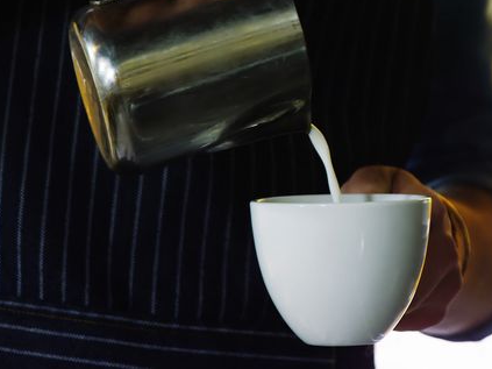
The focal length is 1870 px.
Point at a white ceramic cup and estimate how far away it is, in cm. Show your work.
Location: (341, 262)
Edge pixels: (261, 267), (423, 258)
Size in the image = √((423 − 261)² + (267 − 258)²) = 162 px
True size ≈ 8.3 cm
Depth = focal length × true size ÷ size in the image = 1870 × 8.3 ÷ 162 = 95.8 cm
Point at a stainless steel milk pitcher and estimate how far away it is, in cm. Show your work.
Location: (192, 68)
Edge pixels: (80, 90), (302, 42)
Size in the image = √((302 − 80)² + (90 − 42)²) = 227 px
True size ≈ 11.7 cm
Depth = focal length × true size ÷ size in the image = 1870 × 11.7 ÷ 227 = 96.4 cm
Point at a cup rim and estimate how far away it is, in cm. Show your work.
Location: (342, 200)
Edge pixels: (251, 200), (430, 198)
Size in the image = √((430 − 251)² + (200 − 198)²) = 179 px
True size ≈ 9.5 cm
Depth = focal length × true size ÷ size in the image = 1870 × 9.5 ÷ 179 = 99.2 cm
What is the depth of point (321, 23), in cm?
128.5
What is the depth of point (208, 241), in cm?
121.8
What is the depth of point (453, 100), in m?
1.41
